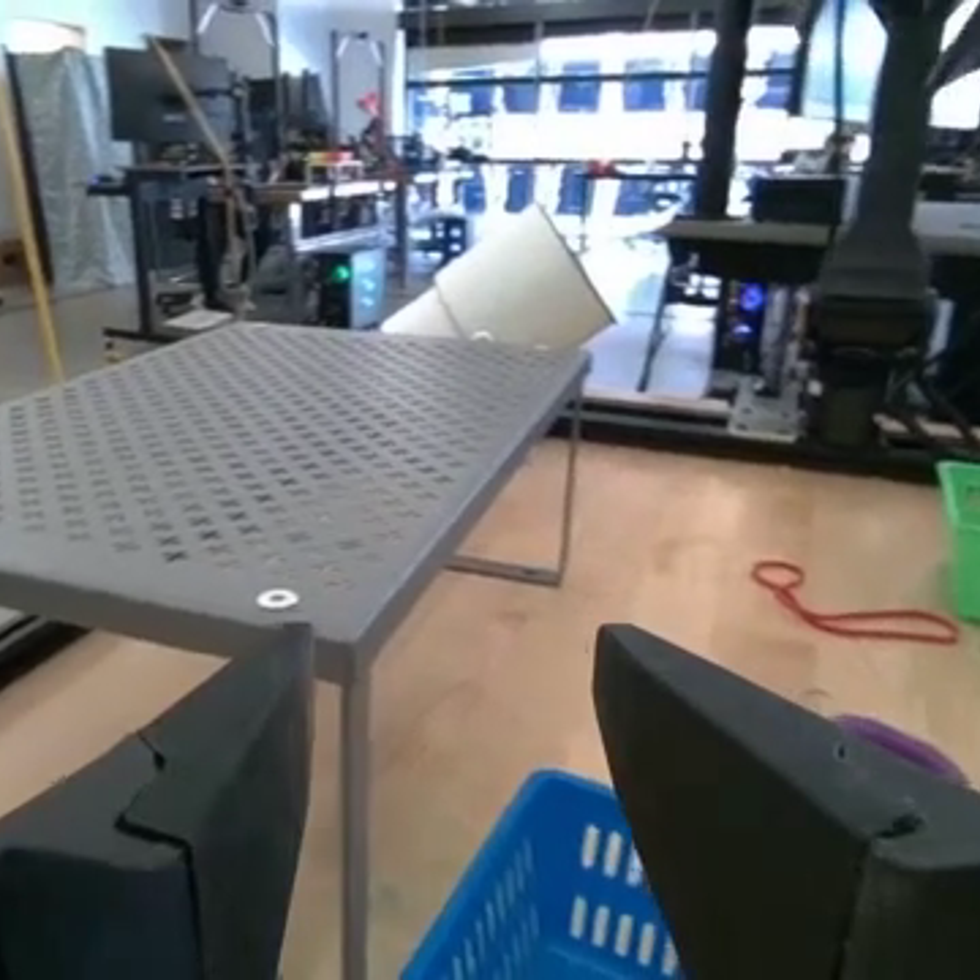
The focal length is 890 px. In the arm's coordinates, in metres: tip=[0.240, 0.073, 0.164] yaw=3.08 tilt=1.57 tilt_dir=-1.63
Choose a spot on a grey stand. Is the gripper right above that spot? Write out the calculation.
Grey stand: at (181, 475)
Where the gripper would land: below the image
Gap right in the image ≈ -0.077 m
Gap up in the image ≈ 0.180 m
Image right, in the arm's axes = (cos(yaw), sin(yaw)) = (cos(3.08), sin(3.08)) = (-0.998, 0.062)
Image up, in the arm's axes = (-sin(yaw), cos(yaw)) = (-0.062, -0.998)
Move = gap right · image right + gap up · image up = -0.077 · (-0.998, 0.062) + 0.180 · (-0.062, -0.998) = (0.066, -0.184) m
Goal = tip + move = (0.240, 0.073) + (0.066, -0.184) = (0.306, -0.111) m
Length of the move = √(0.066² + (-0.184)²) = 0.195 m
Lined up (within 0.02 m)? 0.195 ≥ 0.02, so no
